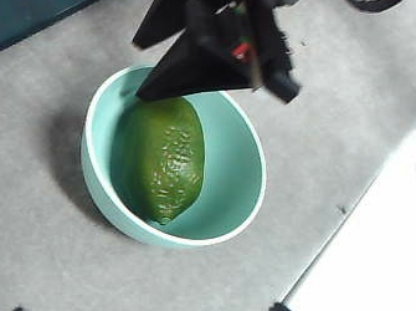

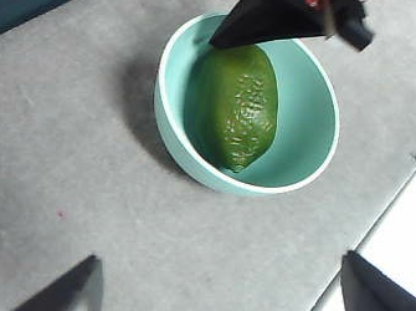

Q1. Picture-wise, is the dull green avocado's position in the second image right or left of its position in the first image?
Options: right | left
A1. right

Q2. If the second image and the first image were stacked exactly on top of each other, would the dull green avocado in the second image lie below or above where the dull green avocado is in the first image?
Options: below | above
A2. above

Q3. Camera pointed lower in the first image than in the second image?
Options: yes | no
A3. no

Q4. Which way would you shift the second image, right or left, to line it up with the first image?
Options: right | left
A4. left

